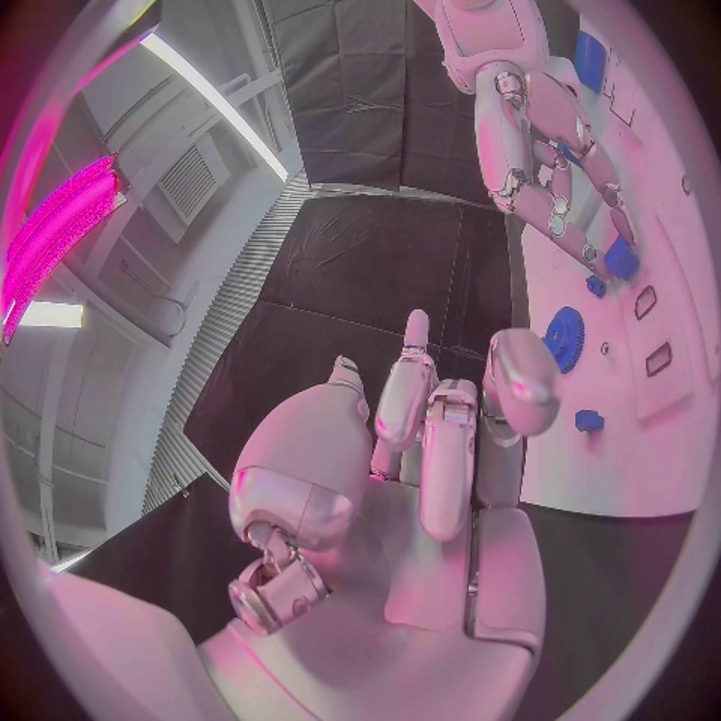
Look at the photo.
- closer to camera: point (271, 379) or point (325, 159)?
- Point (271, 379) is in front.
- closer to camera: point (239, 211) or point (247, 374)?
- Point (247, 374) is in front.
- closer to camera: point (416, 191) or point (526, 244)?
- Point (526, 244) is in front.
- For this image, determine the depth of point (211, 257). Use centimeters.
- 141.0 cm or so.
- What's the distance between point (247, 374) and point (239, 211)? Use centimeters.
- Roughly 152.5 cm in a straight line.
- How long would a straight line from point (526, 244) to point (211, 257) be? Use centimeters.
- About 208.0 cm.
